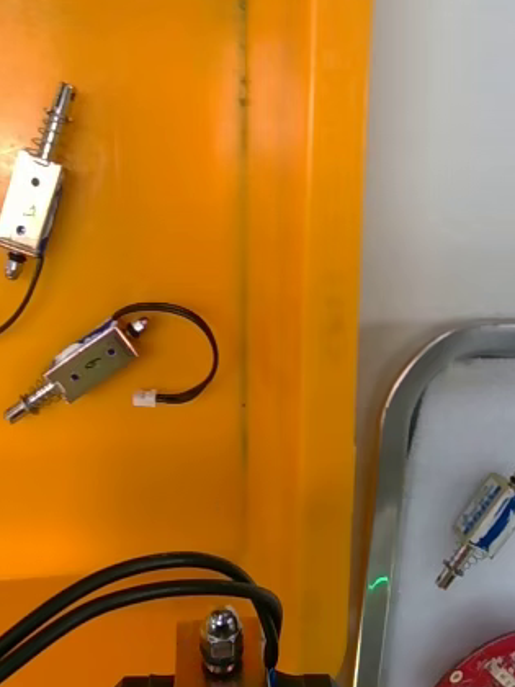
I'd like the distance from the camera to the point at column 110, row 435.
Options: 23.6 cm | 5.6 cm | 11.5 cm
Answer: 23.6 cm
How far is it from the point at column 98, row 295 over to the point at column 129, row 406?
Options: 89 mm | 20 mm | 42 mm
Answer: 42 mm
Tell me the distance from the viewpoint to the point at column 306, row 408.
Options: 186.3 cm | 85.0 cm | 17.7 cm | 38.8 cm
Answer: 17.7 cm
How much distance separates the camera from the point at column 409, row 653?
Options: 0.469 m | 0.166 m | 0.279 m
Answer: 0.279 m
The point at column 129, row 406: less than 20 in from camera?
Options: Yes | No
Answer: Yes
